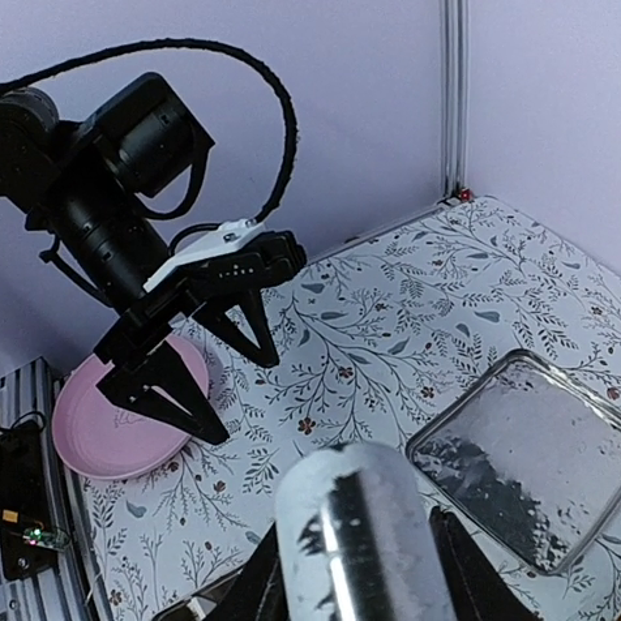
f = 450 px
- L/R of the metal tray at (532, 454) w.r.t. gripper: Right.
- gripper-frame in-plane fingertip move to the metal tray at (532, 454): Right by 6.3 inches, then down by 7.7 inches.
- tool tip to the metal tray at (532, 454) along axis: 8.5 inches.
